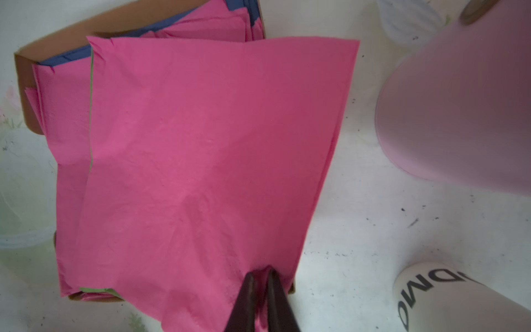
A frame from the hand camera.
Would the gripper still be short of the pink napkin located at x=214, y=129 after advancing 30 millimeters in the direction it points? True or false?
true
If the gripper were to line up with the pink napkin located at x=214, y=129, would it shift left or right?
Left, as far as I can tell.
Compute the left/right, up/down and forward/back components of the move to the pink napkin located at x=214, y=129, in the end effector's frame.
Shift 35 millimeters to the left, 54 millimeters up and 73 millimeters forward.
